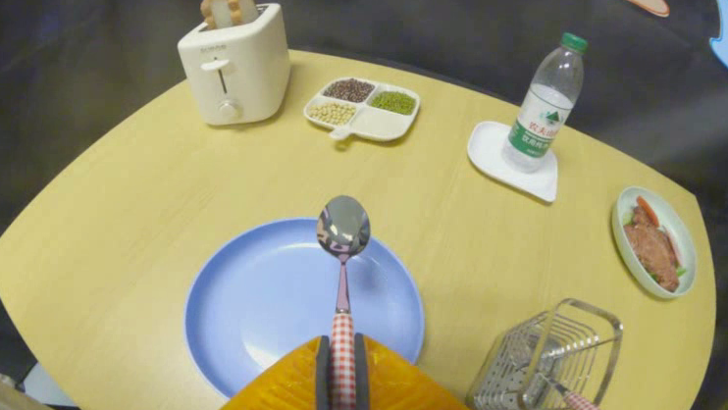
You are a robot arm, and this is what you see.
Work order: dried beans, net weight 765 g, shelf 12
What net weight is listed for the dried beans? 765 g
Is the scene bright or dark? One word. Bright
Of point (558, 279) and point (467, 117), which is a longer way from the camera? point (467, 117)
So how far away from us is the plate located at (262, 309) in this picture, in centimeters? 26.7cm
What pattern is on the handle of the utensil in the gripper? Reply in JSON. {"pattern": "checkered"}
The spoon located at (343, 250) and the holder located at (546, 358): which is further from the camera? the holder
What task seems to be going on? The gripper seems to be moving a spoon while setting or clearing a table.
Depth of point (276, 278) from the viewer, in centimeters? 28.8cm
